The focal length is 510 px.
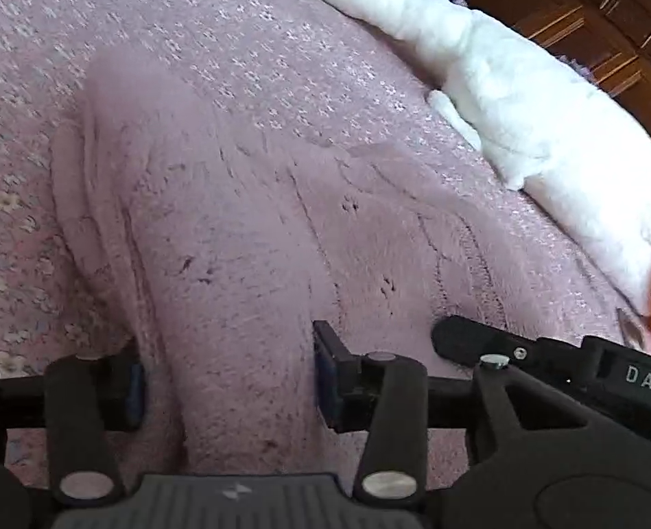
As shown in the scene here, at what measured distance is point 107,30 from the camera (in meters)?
0.276

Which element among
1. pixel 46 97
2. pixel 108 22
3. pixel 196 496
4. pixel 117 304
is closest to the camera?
pixel 196 496

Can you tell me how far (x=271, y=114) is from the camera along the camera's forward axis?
337mm

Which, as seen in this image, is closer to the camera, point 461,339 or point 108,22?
point 461,339

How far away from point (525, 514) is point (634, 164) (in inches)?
26.78

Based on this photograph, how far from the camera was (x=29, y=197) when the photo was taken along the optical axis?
0.174 m

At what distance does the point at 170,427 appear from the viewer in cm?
12.1

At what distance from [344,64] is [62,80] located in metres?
0.302

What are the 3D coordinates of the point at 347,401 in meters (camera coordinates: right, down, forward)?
(0.005, 0.030, 0.111)

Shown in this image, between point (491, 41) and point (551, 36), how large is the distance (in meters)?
0.961

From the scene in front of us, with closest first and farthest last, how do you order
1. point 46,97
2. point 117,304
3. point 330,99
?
point 117,304 < point 46,97 < point 330,99

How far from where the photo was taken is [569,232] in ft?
2.053

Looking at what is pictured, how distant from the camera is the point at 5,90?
193mm

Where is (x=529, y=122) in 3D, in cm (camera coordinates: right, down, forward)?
(24.5, -15.9, 55.5)

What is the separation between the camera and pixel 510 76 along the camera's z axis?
1.859ft

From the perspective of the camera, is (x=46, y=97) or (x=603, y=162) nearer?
(x=46, y=97)

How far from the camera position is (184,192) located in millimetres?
147

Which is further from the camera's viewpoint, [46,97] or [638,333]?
[638,333]

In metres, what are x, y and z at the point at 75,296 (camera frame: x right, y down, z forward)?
(-0.087, 0.013, 0.166)

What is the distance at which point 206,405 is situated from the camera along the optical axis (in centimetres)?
12.2

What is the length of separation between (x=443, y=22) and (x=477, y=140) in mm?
160

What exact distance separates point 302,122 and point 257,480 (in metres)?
0.320
